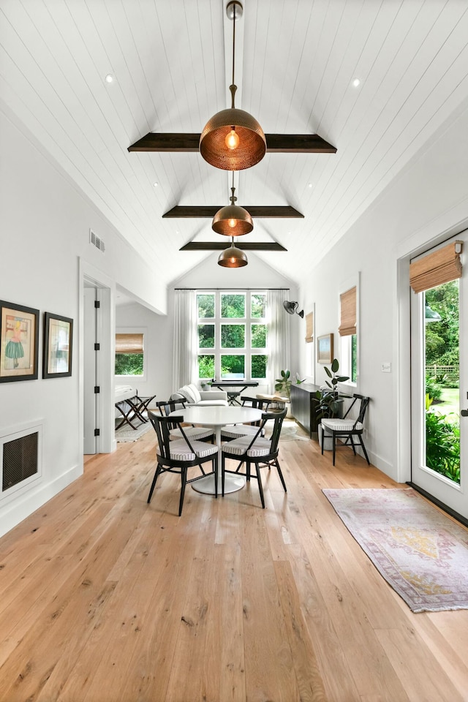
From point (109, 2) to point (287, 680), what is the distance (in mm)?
3835

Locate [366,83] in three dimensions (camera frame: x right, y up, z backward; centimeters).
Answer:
(105, 211, -279)

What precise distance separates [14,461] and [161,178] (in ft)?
12.2

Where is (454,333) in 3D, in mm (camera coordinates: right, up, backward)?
(1781, 145, -2846)

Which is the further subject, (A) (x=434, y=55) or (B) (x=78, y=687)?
(A) (x=434, y=55)

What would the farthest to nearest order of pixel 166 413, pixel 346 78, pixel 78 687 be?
pixel 166 413, pixel 346 78, pixel 78 687

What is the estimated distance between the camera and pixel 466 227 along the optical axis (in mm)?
2623

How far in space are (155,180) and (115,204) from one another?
24.9 inches

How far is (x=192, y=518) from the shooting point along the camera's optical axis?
2.83m

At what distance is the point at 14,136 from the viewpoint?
2625 mm

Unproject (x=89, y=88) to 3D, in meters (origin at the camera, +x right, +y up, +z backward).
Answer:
(-1.14, 2.07, -2.79)

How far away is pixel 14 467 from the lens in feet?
8.91

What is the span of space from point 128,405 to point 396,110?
628 centimetres

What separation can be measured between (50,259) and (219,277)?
20.0 ft

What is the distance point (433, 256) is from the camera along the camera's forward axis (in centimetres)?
300

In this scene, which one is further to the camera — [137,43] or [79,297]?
[79,297]

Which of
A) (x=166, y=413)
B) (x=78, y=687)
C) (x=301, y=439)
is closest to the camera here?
(x=78, y=687)

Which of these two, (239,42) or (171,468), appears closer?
(239,42)

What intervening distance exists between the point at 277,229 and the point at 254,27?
4.17m

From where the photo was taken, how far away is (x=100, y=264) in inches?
172

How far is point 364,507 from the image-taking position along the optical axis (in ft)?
9.84

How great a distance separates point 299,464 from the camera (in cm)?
427

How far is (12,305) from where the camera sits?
263cm
